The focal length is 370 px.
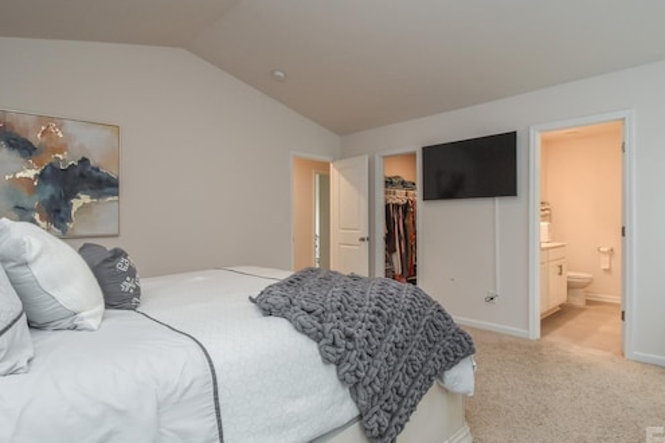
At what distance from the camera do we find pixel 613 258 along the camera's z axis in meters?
4.47

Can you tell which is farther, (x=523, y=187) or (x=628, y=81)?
(x=523, y=187)

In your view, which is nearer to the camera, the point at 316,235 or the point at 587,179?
the point at 587,179

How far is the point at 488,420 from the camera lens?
76.6 inches

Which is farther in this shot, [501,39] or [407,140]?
[407,140]

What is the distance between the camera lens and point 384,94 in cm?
374

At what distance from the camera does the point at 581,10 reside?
227cm

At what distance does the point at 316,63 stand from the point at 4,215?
269 cm

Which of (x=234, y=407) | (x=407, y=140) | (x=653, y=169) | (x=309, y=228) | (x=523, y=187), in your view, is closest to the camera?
(x=234, y=407)

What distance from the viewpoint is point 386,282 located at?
5.29ft

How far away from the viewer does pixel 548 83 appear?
9.97 feet

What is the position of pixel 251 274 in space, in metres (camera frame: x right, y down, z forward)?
(-0.51, 0.34, 2.39)

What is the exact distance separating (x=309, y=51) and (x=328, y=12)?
0.55 m

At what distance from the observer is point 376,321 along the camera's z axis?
1.35 meters

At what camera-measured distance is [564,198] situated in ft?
16.1

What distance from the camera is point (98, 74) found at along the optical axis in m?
3.20

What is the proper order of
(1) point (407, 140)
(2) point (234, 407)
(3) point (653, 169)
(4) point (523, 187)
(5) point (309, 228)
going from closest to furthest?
1. (2) point (234, 407)
2. (3) point (653, 169)
3. (4) point (523, 187)
4. (1) point (407, 140)
5. (5) point (309, 228)

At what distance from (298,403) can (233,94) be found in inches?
139

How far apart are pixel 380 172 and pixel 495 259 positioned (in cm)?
172

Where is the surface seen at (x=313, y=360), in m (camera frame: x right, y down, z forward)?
(-0.06, 0.45, 1.21)

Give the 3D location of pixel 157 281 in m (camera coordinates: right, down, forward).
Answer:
(-1.05, 0.36, 2.32)

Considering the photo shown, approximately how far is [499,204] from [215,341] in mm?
3055

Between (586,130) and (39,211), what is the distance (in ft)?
18.4
